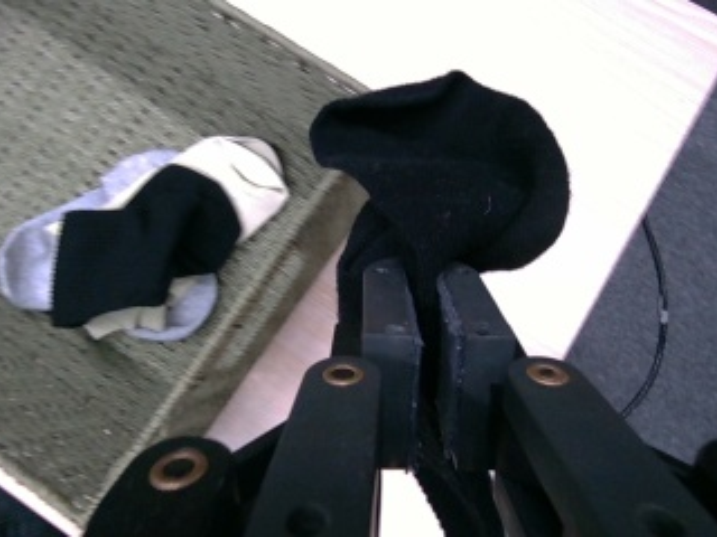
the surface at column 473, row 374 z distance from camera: 3.1 inches
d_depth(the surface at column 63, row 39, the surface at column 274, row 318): 3.2 inches
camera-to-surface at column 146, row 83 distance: 15.4 inches
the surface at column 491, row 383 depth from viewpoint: 3.1 inches
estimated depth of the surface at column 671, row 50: 15.2 inches
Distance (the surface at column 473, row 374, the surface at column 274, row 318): 9.9 inches
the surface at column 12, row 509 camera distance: 13.8 inches
